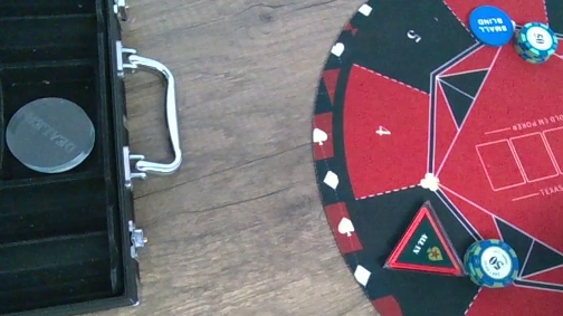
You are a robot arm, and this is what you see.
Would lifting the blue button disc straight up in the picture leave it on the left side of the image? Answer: no
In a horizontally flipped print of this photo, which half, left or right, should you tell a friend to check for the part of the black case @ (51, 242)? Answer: right
